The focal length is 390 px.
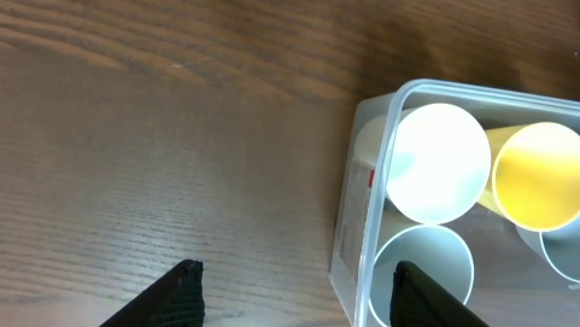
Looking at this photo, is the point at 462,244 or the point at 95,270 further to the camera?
the point at 95,270

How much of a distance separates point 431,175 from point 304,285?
150 mm

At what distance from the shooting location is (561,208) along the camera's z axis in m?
0.28

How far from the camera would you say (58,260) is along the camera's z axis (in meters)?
0.30

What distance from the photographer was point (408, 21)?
326 mm

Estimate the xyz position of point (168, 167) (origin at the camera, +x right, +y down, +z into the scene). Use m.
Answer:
(-0.095, 0.003, 0.307)

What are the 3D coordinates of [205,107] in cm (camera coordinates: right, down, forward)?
(-6.6, -4.4, 30.6)

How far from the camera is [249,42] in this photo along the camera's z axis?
30.5 centimetres

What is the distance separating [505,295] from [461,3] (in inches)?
10.97

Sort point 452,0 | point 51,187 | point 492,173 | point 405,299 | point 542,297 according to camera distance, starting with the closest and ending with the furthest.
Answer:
point 405,299, point 492,173, point 51,187, point 452,0, point 542,297

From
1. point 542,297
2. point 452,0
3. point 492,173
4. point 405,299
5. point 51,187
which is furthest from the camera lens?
point 542,297

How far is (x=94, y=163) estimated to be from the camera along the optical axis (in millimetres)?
297

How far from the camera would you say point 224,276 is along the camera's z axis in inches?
12.93

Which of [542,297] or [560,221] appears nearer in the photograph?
[560,221]

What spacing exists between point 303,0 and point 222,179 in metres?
0.16

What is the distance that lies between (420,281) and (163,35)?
272mm

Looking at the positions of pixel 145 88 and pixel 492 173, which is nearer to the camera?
pixel 492 173

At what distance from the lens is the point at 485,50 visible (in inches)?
13.49

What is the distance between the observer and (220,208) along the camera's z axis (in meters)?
0.32

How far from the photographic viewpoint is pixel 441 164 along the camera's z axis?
10.34 inches

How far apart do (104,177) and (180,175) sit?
5.6cm

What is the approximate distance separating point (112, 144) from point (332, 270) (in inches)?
8.15

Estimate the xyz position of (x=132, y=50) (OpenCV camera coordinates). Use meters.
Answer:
(-0.119, -0.085, 0.290)
